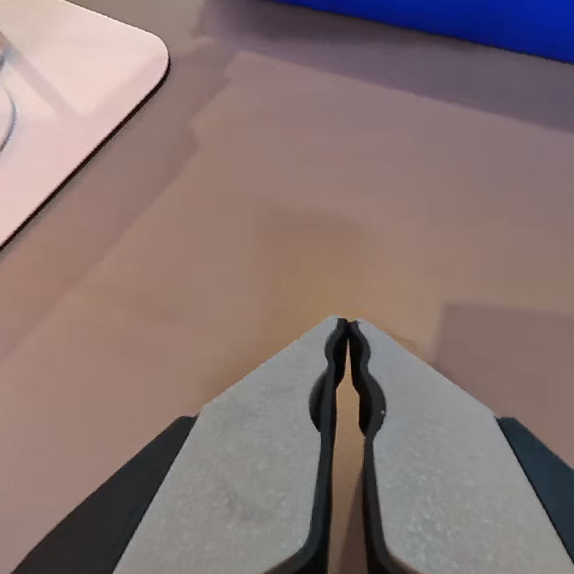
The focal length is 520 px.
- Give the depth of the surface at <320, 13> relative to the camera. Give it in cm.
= 31.3
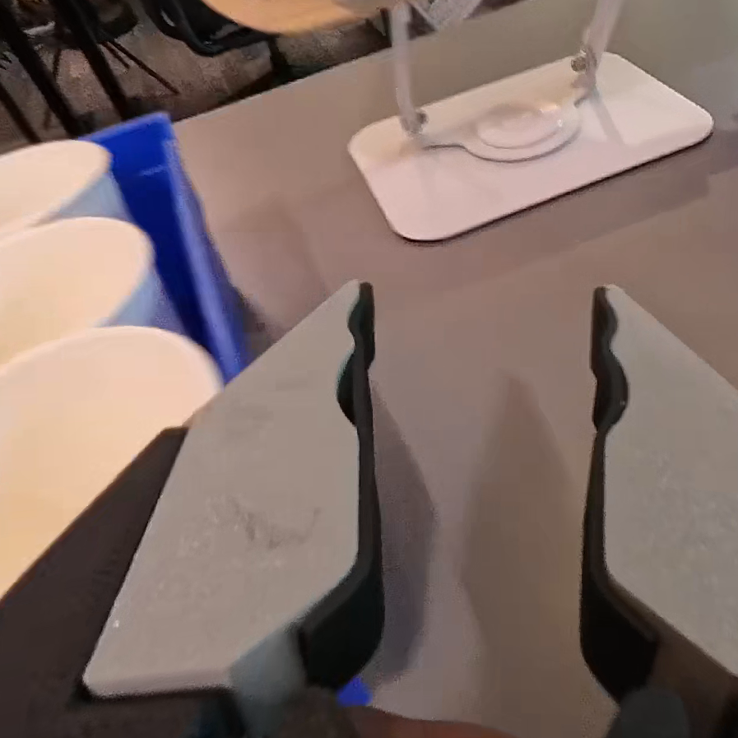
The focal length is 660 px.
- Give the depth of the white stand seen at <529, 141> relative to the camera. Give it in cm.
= 42.9
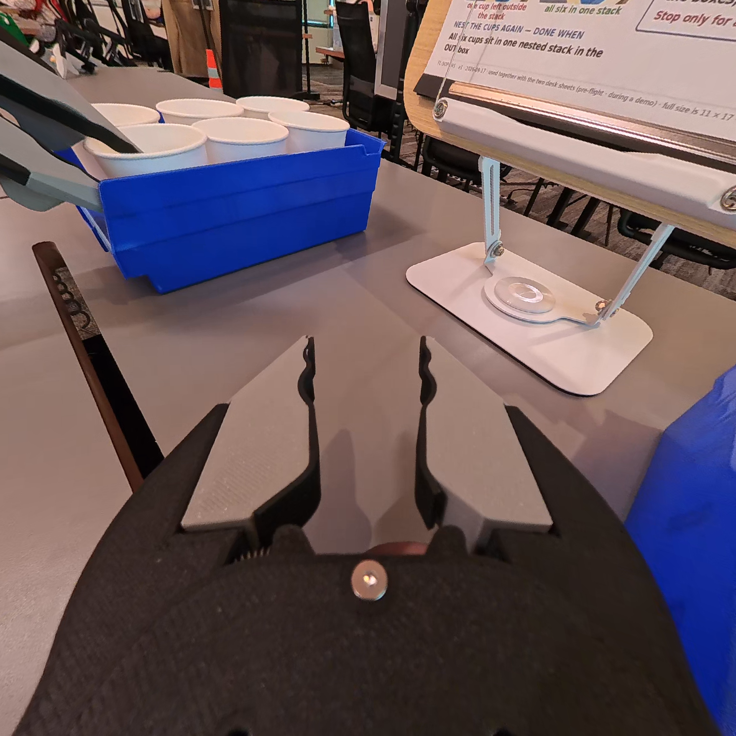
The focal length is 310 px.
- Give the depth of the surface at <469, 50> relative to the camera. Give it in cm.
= 23.1
